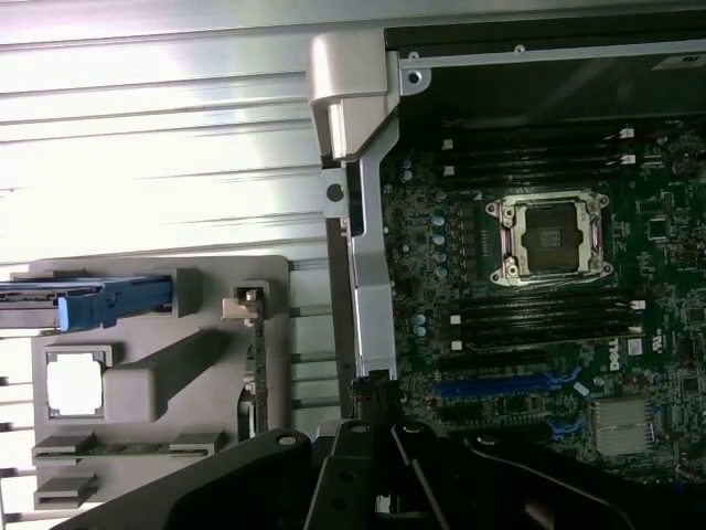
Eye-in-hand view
- Find the depth of the spot at [79, 372]. Tell me briefly.
- About 34.8 cm from the camera.
- Tell me the distance from the camera to the spot at [676, 463]. Tell me briefly.
- About 36.0 cm from the camera.
- I'm checking: the spot at [160, 82] further than 30 cm from the camera? Yes or no?
- Yes
- What is the Euclidean distance between the spot at [676, 463] and the spot at [47, 266]? Tell me briefly.
- About 55.4 cm, straight-line.
- depth of the spot at [660, 320]
Tell me briefly.
- The spot at [660, 320] sits about 35.6 cm away.
